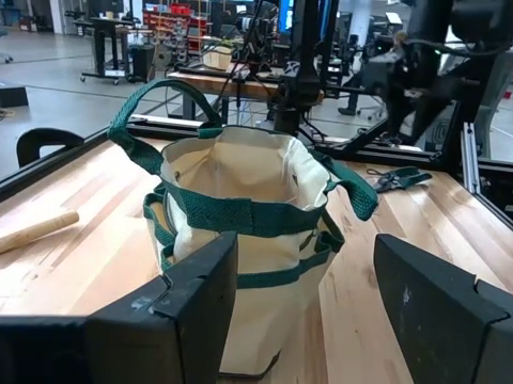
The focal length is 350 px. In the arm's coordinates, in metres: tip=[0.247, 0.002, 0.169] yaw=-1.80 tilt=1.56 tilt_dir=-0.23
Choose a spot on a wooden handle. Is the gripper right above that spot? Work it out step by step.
Wooden handle: pixel (14, 240)
Spot straight below the gripper: below the image
Offset right in the image ≈ -0.278 m
Offset up in the image ≈ 0.228 m
Image right, in the arm's axes = (cos(yaw), sin(yaw)) = (cos(-1.80), sin(-1.80)) = (-0.227, -0.974)
Image up, in the arm's axes = (-sin(yaw), cos(yaw)) = (0.974, -0.227)
Move = offset right * image right + offset up * image up = -0.278 * (-0.227, -0.974) + 0.228 * (0.974, -0.227) = (0.285, 0.219) m
Goal = tip + move = (0.247, 0.002) + (0.285, 0.219) = (0.532, 0.221) m
Distance to move = sqrt(0.285^2 + 0.219^2) = 0.359 m
Lined up (within 0.02 m)? 0.359 >= 0.02, so no
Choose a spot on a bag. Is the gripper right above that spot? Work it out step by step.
Bag: pixel (247, 182)
Spot straight below the gripper: below the image
Offset right in the image ≈ -0.037 m
Offset up in the image ≈ 0.268 m
Image right, in the arm's axes = (cos(yaw), sin(yaw)) = (cos(-1.80), sin(-1.80)) = (-0.227, -0.974)
Image up, in the arm's axes = (-sin(yaw), cos(yaw)) = (0.974, -0.227)
Move = offset right * image right + offset up * image up = -0.037 * (-0.227, -0.974) + 0.268 * (0.974, -0.227) = (0.269, -0.025) m
Goal = tip + move = (0.247, 0.002) + (0.269, -0.025) = (0.516, -0.023) m
Distance to move = sqrt(0.269^2 + (-0.025)^2) = 0.270 m
Lined up (within 0.02 m)? 0.270 >= 0.02, so no
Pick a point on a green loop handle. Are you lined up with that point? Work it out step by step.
Green loop handle: pixel (142, 154)
Spot straight below the gripper: below the image
Offset right in the image ≈ -0.098 m
Offset up in the image ≈ 0.123 m
Image right, in the arm's axes = (cos(yaw), sin(yaw)) = (cos(-1.80), sin(-1.80)) = (-0.227, -0.974)
Image up, in the arm's axes = (-sin(yaw), cos(yaw)) = (0.974, -0.227)
Move = offset right * image right + offset up * image up = -0.098 * (-0.227, -0.974) + 0.123 * (0.974, -0.227) = (0.142, 0.068) m
Goal = tip + move = (0.247, 0.002) + (0.142, 0.068) = (0.389, 0.070) m
Distance to move = sqrt(0.142^2 + 0.068^2) = 0.157 m
Lined up (within 0.02 m)? 0.157 >= 0.02, so no
